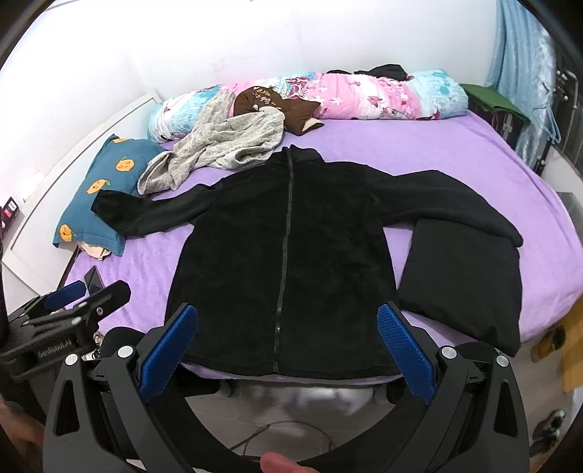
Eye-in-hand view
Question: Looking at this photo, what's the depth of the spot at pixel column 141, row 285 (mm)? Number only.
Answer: 541

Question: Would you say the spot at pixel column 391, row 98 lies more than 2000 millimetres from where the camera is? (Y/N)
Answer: N

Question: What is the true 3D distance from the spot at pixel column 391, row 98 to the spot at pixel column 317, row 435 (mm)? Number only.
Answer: 1496

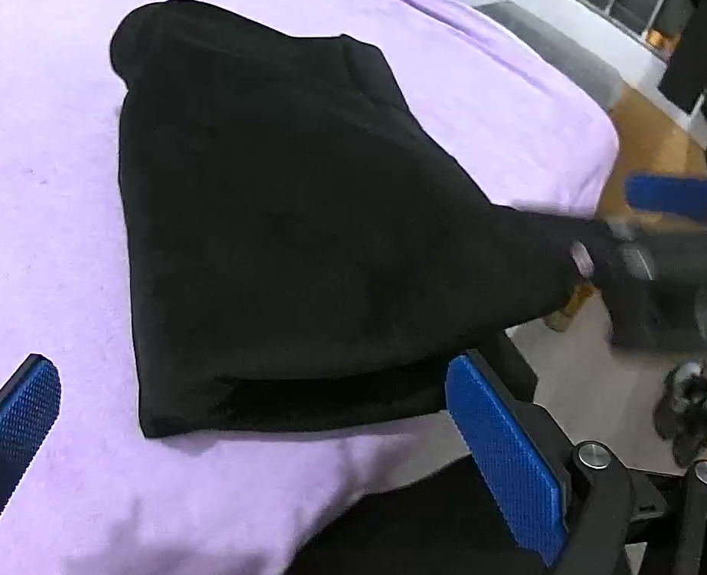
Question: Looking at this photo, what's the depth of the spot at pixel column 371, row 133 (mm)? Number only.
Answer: 317

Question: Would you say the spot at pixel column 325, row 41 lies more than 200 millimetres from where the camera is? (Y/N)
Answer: Y

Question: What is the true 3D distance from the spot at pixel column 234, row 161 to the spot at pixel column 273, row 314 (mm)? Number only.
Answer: 116

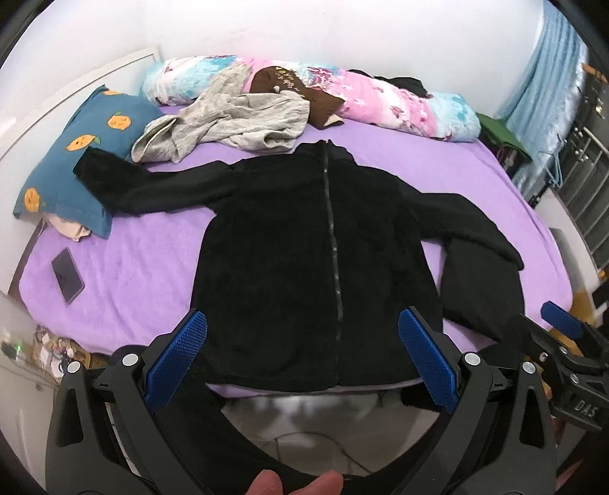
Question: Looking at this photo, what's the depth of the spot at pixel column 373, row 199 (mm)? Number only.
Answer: 615

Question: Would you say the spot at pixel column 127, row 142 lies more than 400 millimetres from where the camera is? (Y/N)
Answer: Y

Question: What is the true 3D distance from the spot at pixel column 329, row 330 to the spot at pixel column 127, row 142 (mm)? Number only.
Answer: 770

